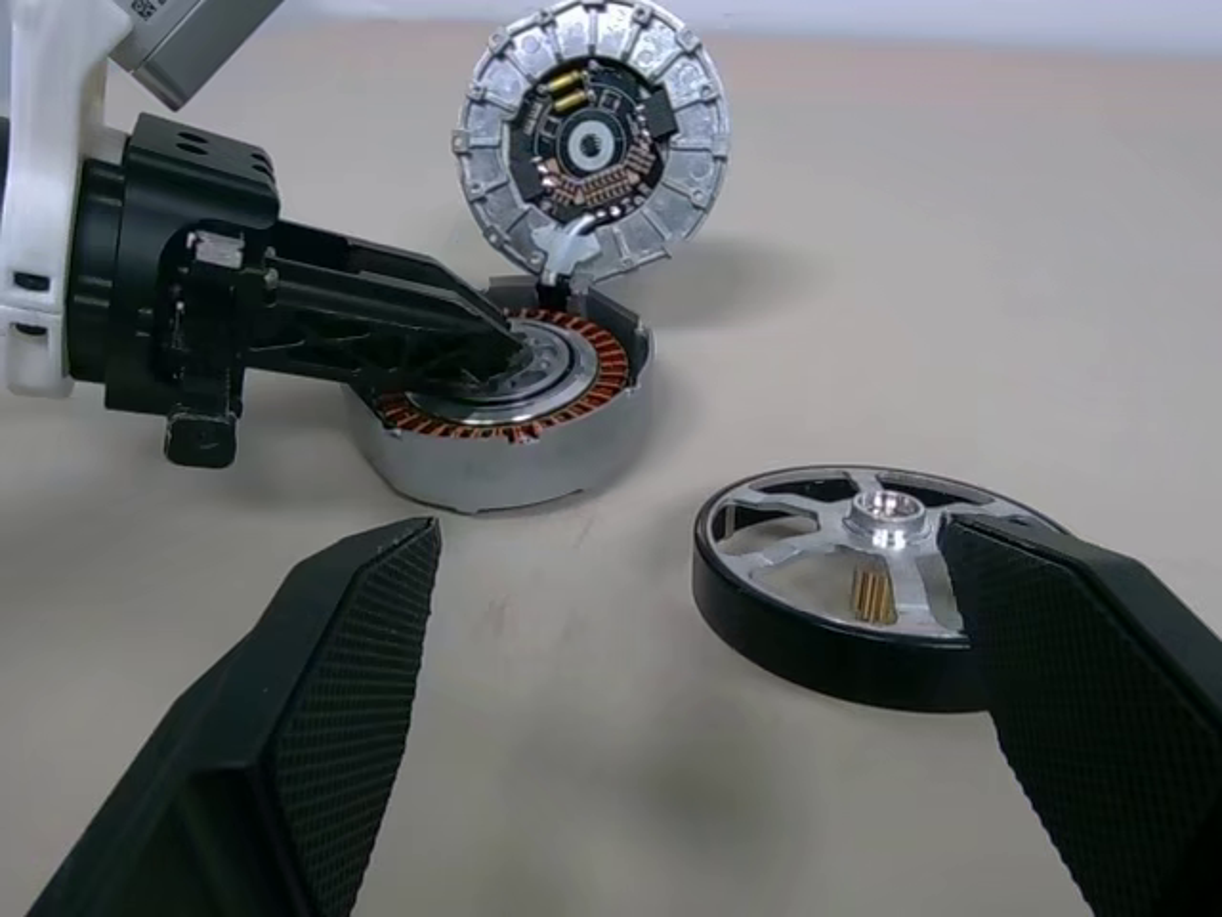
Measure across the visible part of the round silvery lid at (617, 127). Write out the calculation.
True size ~ 9.1 cm
Endpoints: (464, 188), (722, 86)
Size in pixels = sqrt((722 - 464)**2 + (188 - 86)**2) = 277 px
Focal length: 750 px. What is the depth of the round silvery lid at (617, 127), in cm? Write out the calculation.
Depth = focal length * true size / size in pixels = 750 * 9.1 / 277 = 24.6 cm
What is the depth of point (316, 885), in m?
0.06
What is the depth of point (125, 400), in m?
0.17
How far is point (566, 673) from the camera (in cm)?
17.7
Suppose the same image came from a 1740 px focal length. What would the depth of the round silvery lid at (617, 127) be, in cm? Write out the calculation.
Depth = focal length * true size / size in pixels = 1740 * 9.1 / 277 = 57.2 cm
